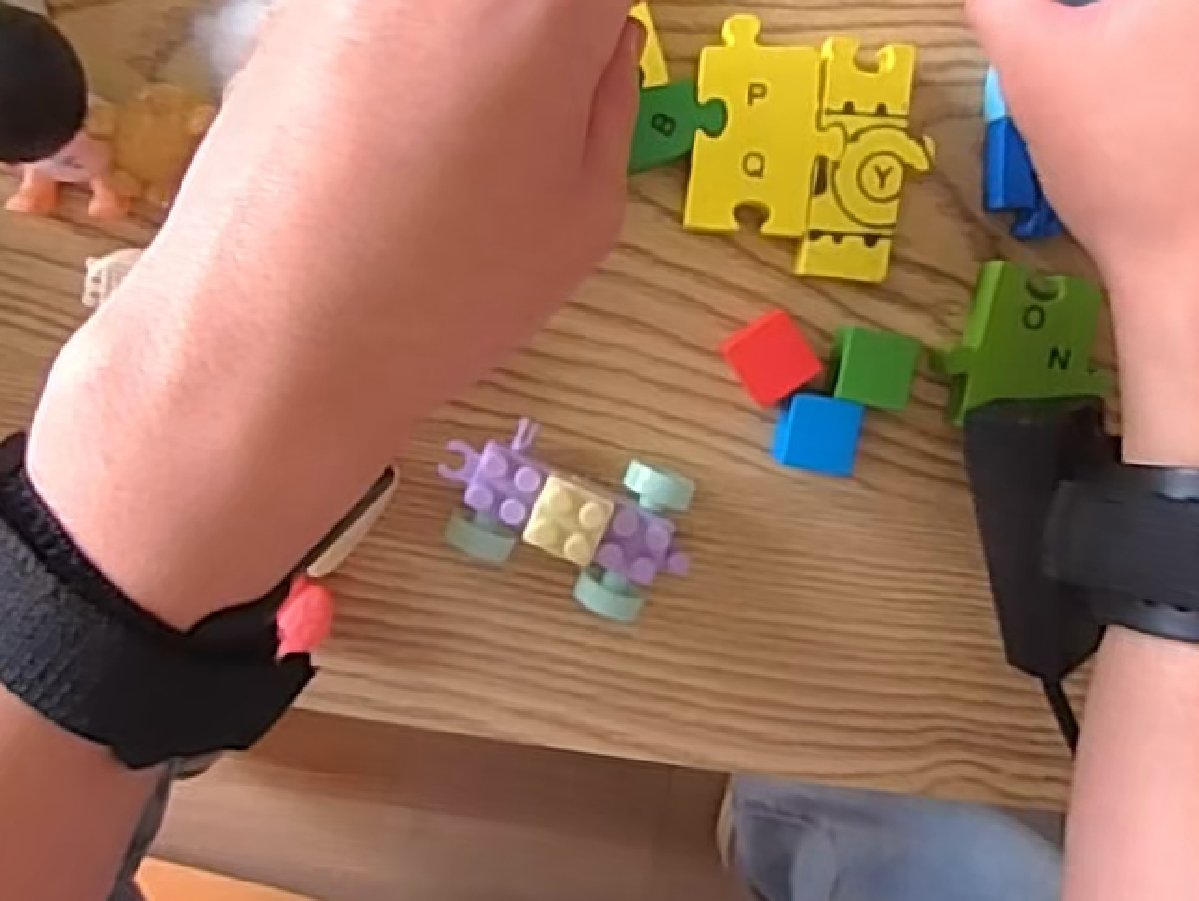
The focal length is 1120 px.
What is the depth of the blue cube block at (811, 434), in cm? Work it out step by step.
Opposite edges: (773, 424), (859, 443)
Real size ~ 2.5 cm
Size in pixels = sqrt((859 - 773)**2 + (443 - 424)**2) = 88 px
Distance = focal length * real size / size in pixels = 1120 * 2.5 / 88 = 31.8 cm
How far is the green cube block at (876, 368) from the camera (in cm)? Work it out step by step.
Opposite edges: (833, 355), (916, 373)
Real size ~ 2.4 cm
Size in pixels = sqrt((916 - 833)**2 + (373 - 355)**2) = 85 px
Distance = focal length * real size / size in pixels = 1120 * 2.4 / 85 = 31.6 cm
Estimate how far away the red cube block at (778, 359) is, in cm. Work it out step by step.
Opposite edges: (750, 321), (796, 391)
Real size ~ 2.4 cm
Size in pixels = sqrt((796 - 750)**2 + (391 - 321)**2) = 84 px
Distance = focal length * real size / size in pixels = 1120 * 2.4 / 84 = 32.0 cm
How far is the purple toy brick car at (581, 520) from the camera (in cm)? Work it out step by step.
Opposite edges: (438, 472), (688, 562)
Real size ~ 7.5 cm
Size in pixels = sqrt((688 - 438)**2 + (562 - 472)**2) = 266 px
Distance = focal length * real size / size in pixels = 1120 * 7.5 / 266 = 31.6 cm
